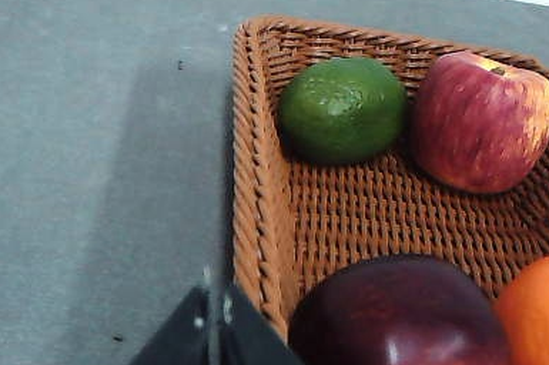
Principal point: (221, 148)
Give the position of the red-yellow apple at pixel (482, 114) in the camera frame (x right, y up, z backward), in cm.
13.1, 1.7, -32.5
